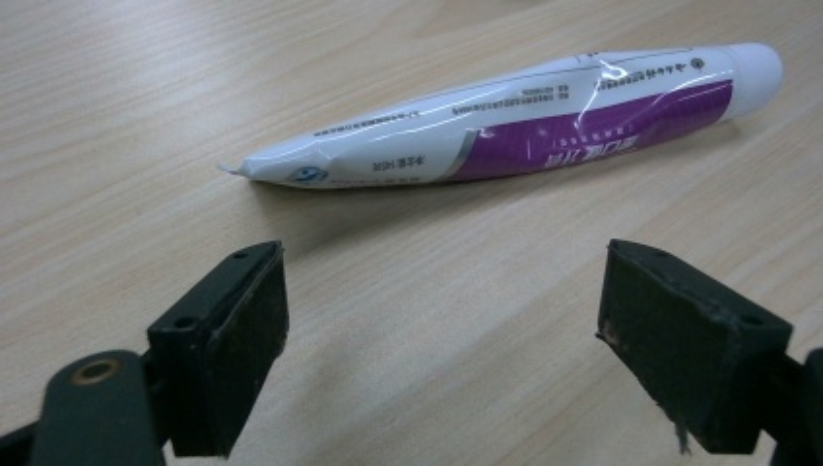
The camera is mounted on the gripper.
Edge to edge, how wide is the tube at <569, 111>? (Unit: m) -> 0.033 m
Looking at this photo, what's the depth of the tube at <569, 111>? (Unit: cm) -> It's 14.6 cm away.
